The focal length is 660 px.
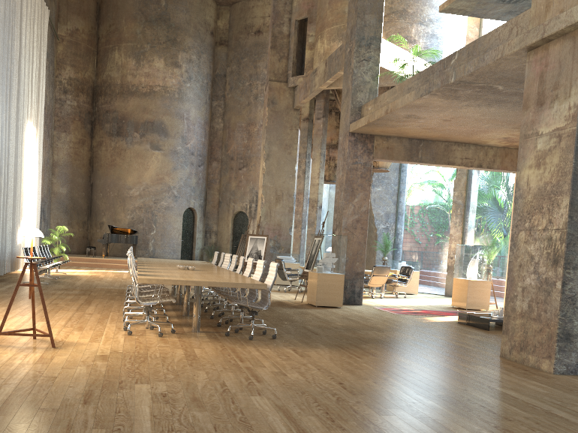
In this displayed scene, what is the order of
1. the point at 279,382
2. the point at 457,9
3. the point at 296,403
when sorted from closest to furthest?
the point at 296,403
the point at 279,382
the point at 457,9

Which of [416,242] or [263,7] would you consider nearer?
[263,7]

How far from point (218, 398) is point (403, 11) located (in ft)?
50.1

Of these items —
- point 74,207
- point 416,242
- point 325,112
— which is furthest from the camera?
point 416,242

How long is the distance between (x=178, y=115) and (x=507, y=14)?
16359 mm

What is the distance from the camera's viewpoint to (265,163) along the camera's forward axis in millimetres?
21700

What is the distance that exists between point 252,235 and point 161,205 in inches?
330

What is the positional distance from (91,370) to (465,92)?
24.9ft

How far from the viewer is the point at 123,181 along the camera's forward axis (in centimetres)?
2717

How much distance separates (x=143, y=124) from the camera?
27.2 metres

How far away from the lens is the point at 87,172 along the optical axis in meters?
28.1

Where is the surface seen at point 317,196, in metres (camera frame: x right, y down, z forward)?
(0.91, -0.60, 21.13)

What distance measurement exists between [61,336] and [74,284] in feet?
27.8

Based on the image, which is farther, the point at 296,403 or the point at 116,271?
the point at 116,271

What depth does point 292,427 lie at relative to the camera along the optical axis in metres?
4.47

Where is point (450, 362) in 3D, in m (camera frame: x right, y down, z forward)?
(1.92, 1.73, 7.79)

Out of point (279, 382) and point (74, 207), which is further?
point (74, 207)

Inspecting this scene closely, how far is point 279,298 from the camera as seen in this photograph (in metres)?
15.6

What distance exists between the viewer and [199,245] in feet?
94.5

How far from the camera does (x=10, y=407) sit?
4470mm

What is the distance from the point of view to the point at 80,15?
27.6 m

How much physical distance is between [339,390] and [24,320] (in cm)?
513

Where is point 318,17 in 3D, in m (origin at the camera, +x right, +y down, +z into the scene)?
(0.84, -5.72, 19.96)
